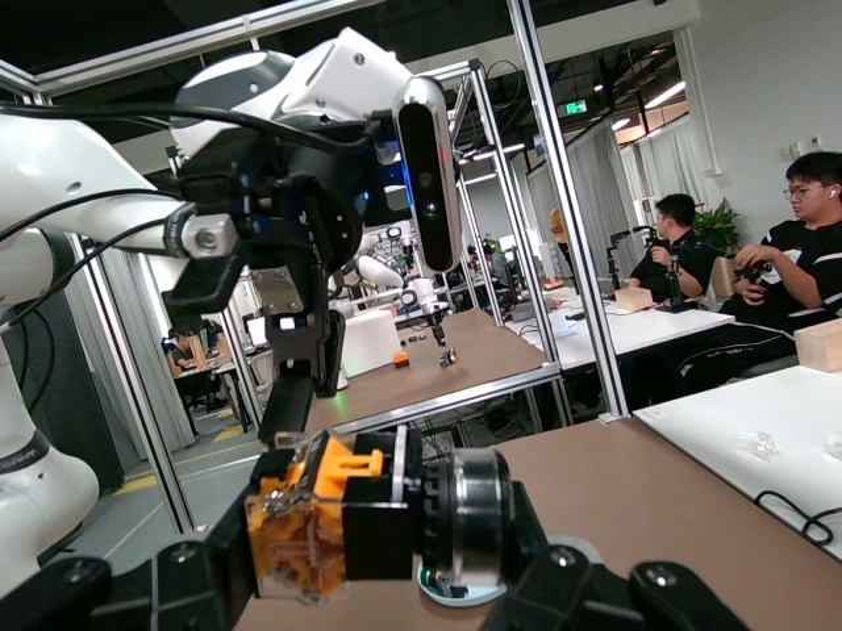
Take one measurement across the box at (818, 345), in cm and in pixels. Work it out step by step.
Actual size: about 11.4 cm
Endpoints: (818, 325), (818, 370)
Size in the image = 370 - 325 = 45 px
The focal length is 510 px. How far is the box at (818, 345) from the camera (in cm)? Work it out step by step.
Depth = focal length * actual size / size in the image = 510 * 11.4 / 45 = 129.2 cm
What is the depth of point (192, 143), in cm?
33.2
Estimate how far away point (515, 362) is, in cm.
221.7
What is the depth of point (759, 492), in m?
0.848
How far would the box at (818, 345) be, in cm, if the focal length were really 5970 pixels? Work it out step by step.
Depth = focal length * actual size / size in the image = 5970 * 11.4 / 45 = 1512.4 cm
